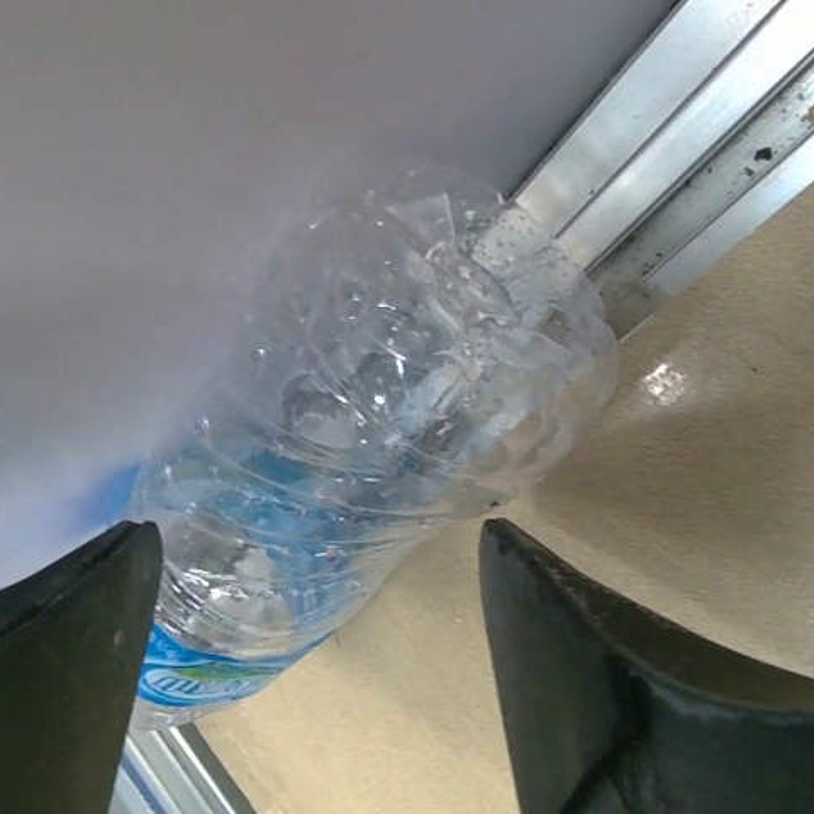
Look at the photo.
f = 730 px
toward the bottle at pixel (x=411, y=385), the camera-relative depth direction for the blue label at pixel (x=187, y=677): closer
The blue label at pixel (x=187, y=677), compared to the bottle at pixel (x=411, y=385), appears on the left side in the image.
In image terms, the vertical direction the bottle at pixel (x=411, y=385) must move to reach the blue label at pixel (x=187, y=677) is down.
